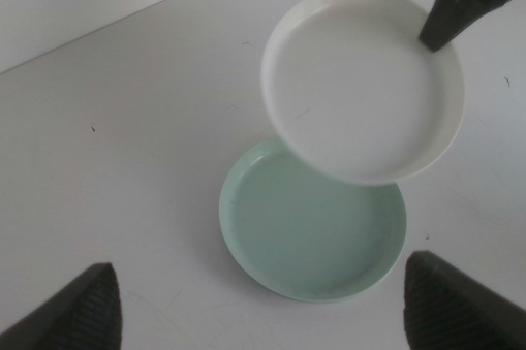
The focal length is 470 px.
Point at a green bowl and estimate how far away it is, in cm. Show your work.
Location: (308, 233)
Opposite edges: (221, 194), (394, 261)
Apparent size = sqrt((394 - 221)^2 + (261 - 194)^2) = 186 px
Physical size: about 18.4 cm
Depth = focal length * physical size / apparent size = 470 * 18.4 / 186 = 46.5 cm
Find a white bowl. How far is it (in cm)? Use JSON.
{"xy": [360, 84], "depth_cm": 41.3}
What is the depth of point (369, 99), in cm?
41.0
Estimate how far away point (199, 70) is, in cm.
63.6
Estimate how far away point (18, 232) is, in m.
0.48
